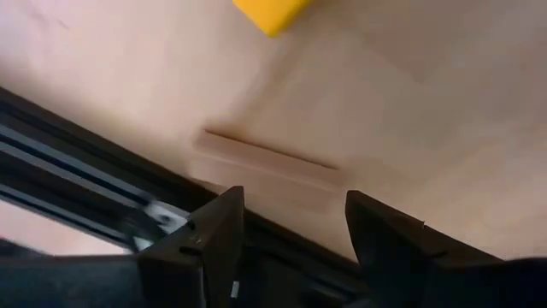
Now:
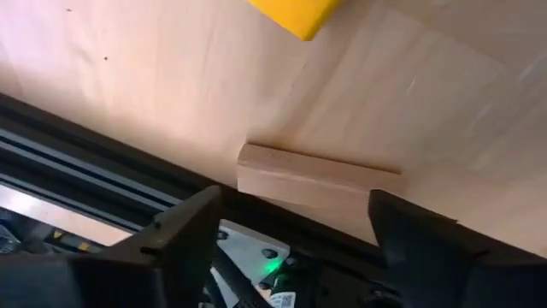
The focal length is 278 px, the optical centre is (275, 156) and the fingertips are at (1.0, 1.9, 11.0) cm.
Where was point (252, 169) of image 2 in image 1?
[206, 155]
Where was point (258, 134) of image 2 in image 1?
[215, 123]
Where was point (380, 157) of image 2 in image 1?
[323, 153]
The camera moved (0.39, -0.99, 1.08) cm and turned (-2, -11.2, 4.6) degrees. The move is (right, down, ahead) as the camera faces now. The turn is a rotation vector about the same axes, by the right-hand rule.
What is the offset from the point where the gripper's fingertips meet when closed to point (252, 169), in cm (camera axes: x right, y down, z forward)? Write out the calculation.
Match in image 1: (206, 155)
Lens distortion: small
Corrected for the turn = (206, 155) rotated by (2, 11.2, -4.6) degrees = (261, 149)
Disparity in y = 149 - 169 = -20 px
Pixels from centre = 149 - 156 = -7 px
Depth = (focal length · move down - pixels from centre · move ahead) / disparity = (278 · (-0.99) - (-7) · 1.08) / (-20) = (-275.22 - (-7.56)) / (-20) = -267.66 / (-20) = 13.4 cm
Right of the camera = (x - centre x) · depth / focal length = (252 - 275) · 13.4 / 278 = -1.1 cm
Down from the camera = (y - centre y) · depth / focal length = (169 - 156) · 13.4 / 278 = 0.6 cm
Offset = (right, down, depth) - fingertips = (-1.1, 0.6, 13.4) - (1.0, 1.9, 11.0) = (-2.1, -1.3, 2.4) cm
Is that point where the fingertips would close? no
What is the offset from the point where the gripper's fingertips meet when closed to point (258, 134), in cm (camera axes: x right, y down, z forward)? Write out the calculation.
Match in image 1: (215, 123)
Lens distortion: small
Corrected for the turn = (215, 123) rotated by (2, 11.2, -4.6) degrees = (267, 117)
Disparity in y = 117 - 134 = -17 px
Pixels from centre = 117 - 156 = -39 px
Depth = (focal length · move down - pixels from centre · move ahead) / disparity = (278 · (-0.99) - (-39) · 1.08) / (-17) = (-275.22 - (-42.12)) / (-17) = -233.1 / (-17) = 13.7 cm
Right of the camera = (x - centre x) · depth / focal length = (258 - 275) · 13.7 / 278 = -0.8 cm
Down from the camera = (y - centre y) · depth / focal length = (134 - 156) · 13.7 / 278 = -1.1 cm
Offset = (right, down, depth) - fingertips = (-0.8, -1.1, 13.7) - (1.0, 1.9, 11.0) = (-1.8, -3.0, 2.7) cm
Is that point where the fingertips would close? no
